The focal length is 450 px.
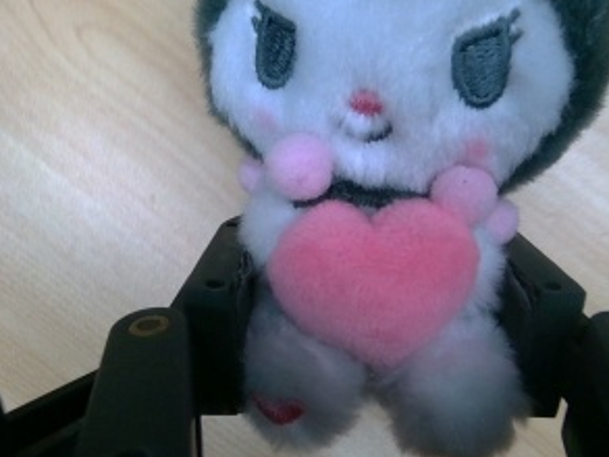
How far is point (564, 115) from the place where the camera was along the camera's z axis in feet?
0.237

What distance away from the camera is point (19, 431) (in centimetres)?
6.4

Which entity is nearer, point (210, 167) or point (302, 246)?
point (302, 246)

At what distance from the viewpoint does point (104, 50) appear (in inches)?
6.47

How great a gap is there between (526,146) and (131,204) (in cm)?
13.6

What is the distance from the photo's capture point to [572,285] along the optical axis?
75mm

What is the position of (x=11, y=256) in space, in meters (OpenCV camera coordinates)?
(-0.108, 0.010, 0.171)

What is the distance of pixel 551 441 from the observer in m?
0.163

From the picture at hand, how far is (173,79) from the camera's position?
0.164 m

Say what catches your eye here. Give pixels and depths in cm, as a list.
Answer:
- small plush toy [375,179]: 7.6 cm

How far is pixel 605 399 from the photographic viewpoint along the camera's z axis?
5.9 centimetres

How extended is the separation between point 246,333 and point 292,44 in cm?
5.1

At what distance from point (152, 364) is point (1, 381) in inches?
5.93

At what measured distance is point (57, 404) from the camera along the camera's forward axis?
0.068 m

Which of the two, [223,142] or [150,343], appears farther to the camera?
[223,142]

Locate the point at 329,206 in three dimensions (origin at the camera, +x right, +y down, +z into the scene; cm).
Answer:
(0.4, -0.4, 7.6)

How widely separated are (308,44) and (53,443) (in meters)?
0.069
